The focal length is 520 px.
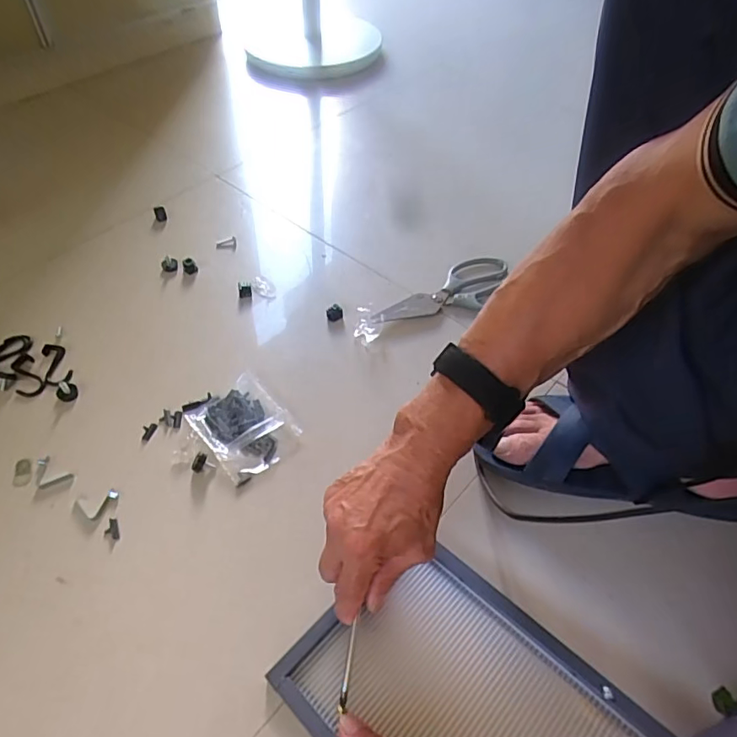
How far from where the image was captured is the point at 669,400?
1.449 ft

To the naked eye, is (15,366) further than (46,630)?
Yes

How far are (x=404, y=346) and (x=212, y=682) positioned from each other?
380mm

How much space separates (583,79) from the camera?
1.446 meters

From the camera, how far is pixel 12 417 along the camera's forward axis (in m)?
0.521

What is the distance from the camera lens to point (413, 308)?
634 millimetres

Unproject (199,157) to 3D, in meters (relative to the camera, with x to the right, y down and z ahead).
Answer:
(-0.278, -0.346, 0.842)

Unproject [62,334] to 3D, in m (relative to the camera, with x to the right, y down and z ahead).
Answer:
(-0.360, -0.040, 0.593)

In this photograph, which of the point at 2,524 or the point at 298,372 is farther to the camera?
the point at 298,372

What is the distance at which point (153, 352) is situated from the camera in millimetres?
588

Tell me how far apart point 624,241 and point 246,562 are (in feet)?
1.248

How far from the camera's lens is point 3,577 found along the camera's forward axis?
0.425m

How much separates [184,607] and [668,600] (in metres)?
0.404

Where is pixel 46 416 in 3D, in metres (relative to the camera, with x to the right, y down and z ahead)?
(-0.336, 0.050, 0.525)

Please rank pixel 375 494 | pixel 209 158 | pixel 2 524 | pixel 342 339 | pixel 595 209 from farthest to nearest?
pixel 209 158 → pixel 342 339 → pixel 2 524 → pixel 375 494 → pixel 595 209

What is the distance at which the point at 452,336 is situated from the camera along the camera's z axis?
62.4 cm

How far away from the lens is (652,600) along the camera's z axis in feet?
1.479

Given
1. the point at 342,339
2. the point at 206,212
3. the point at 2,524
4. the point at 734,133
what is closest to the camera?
the point at 734,133

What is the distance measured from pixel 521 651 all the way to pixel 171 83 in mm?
1026

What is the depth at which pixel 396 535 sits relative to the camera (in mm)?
363

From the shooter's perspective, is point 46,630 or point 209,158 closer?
point 46,630

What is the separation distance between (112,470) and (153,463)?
1.53 inches

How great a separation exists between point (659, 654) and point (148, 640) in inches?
15.87
